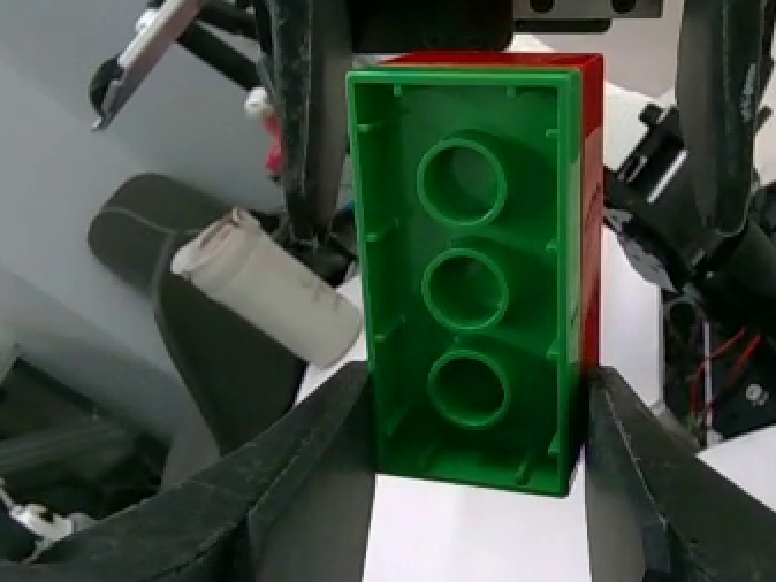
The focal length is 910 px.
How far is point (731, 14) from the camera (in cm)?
15.6
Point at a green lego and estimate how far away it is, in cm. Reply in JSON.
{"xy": [466, 157], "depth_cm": 12.5}
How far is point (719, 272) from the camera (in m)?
0.54
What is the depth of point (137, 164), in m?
2.80
